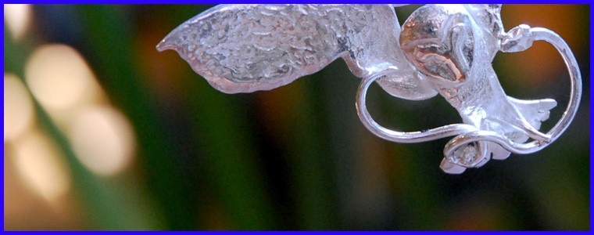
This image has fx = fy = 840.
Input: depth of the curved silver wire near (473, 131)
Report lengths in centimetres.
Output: 8.4cm
